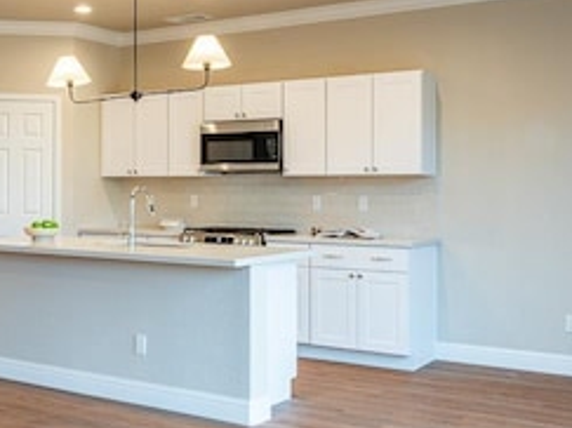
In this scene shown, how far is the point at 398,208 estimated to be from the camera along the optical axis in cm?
698

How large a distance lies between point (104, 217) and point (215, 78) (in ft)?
5.49

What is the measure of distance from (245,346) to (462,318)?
254 cm

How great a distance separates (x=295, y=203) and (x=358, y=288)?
3.95 feet

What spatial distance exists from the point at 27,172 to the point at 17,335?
7.66 feet

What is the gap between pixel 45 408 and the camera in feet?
16.2

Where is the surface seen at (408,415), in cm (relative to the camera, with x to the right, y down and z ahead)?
(66, 113, 514)

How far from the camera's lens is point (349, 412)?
5.15m

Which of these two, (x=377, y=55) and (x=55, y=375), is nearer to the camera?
(x=55, y=375)

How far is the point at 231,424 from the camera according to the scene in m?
4.75

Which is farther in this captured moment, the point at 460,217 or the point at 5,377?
the point at 460,217

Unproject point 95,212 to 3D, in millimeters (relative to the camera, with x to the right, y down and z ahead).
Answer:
(-1772, -9, 7971)

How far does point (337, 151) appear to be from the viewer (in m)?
6.83

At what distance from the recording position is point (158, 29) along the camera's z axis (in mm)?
7952

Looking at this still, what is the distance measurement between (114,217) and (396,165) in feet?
9.58

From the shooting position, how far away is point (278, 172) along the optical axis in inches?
276

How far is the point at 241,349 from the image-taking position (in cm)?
475

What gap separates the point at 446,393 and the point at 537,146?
194 centimetres

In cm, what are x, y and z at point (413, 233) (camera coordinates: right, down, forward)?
(93, 15, 693)

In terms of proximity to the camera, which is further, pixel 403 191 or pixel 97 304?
pixel 403 191

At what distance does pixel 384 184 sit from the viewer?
23.0 ft
